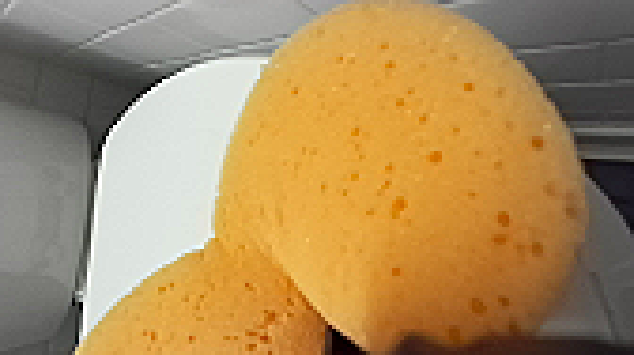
point column 613, row 126 depth from viewpoint (cm) = 32.9
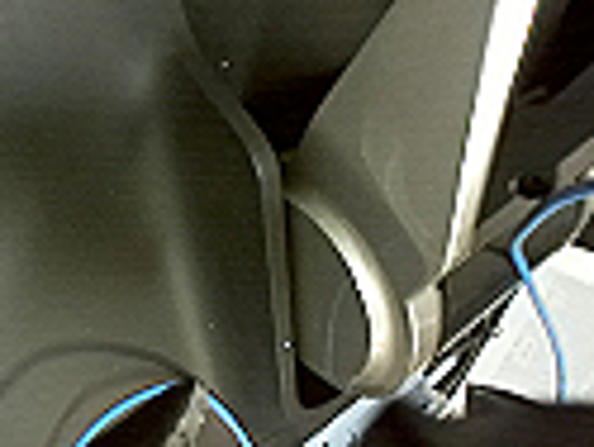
point column 468, row 87 depth from viewpoint (cm) = 13.2
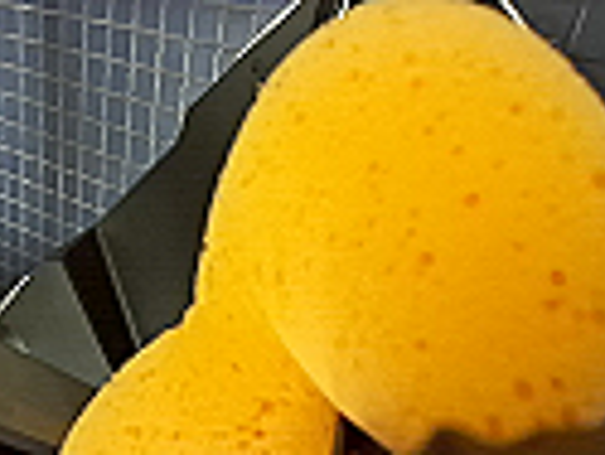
point column 205, row 133 depth from viewpoint (cm) = 31.3
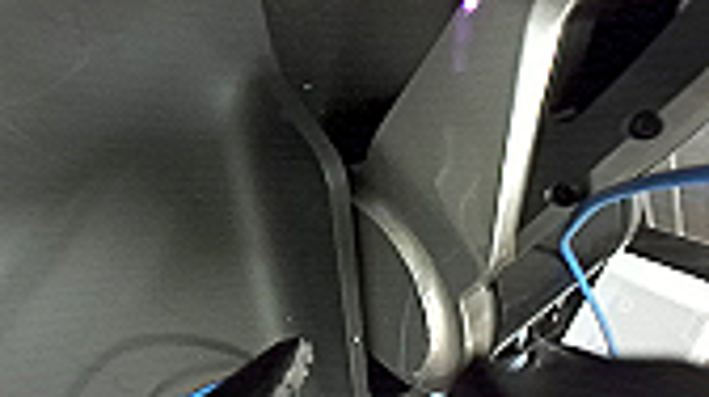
point column 348, row 369 depth from viewpoint (cm) = 21.1
